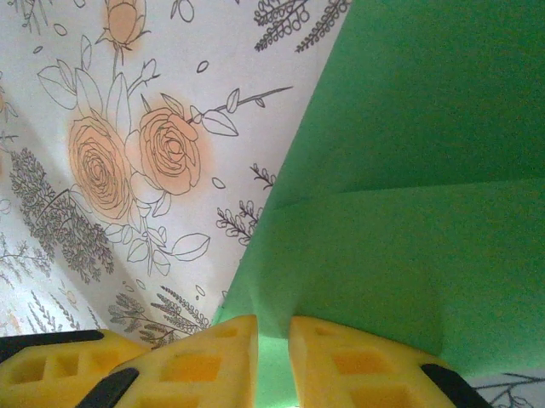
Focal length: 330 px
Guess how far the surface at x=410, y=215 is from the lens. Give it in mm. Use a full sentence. Seen from the camera, the surface at x=410, y=215 lies at a depth of 64 mm.
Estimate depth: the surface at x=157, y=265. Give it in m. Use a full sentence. The distance from the camera to the surface at x=157, y=265 is 0.120 m.
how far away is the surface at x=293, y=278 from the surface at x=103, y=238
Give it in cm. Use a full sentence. The segment joining the surface at x=103, y=238 and the surface at x=293, y=278 has a length of 9.1 cm.
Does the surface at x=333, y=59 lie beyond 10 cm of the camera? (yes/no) No.
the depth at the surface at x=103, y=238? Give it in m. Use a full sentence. The surface at x=103, y=238 has a depth from the camera of 0.136 m.
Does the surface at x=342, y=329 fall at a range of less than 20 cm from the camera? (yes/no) Yes.
